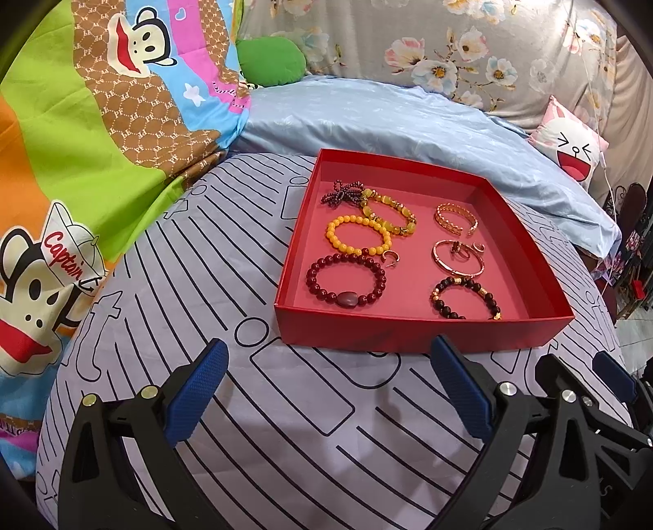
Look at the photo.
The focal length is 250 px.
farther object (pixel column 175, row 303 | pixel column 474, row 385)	pixel column 175, row 303
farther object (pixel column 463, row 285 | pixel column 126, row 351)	pixel column 463, row 285
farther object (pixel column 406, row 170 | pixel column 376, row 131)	pixel column 376, row 131
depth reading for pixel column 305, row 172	34.9 centimeters
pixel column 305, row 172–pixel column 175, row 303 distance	25.4 centimeters
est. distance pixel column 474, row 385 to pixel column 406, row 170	29.6 centimeters
